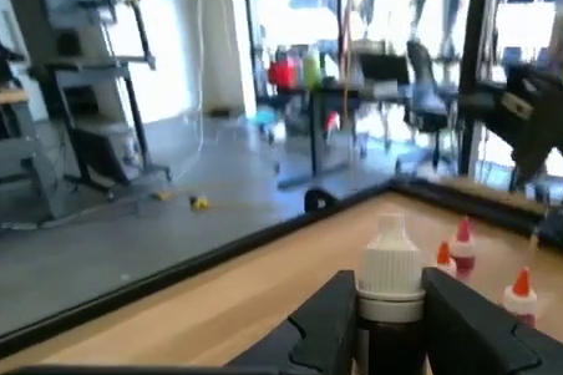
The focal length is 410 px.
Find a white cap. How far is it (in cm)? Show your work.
Location: (394, 261)
Opposite edges: (364, 257), (421, 257)
Apparent size = 421 − 364 = 57 px
Physical size ≈ 1.4 cm
Distance from the camera = focal length × physical size ÷ apparent size = 410 × 1.4 ÷ 57 = 10.1 cm
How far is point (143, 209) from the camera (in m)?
3.021
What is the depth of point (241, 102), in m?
5.141
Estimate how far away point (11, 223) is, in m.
2.780
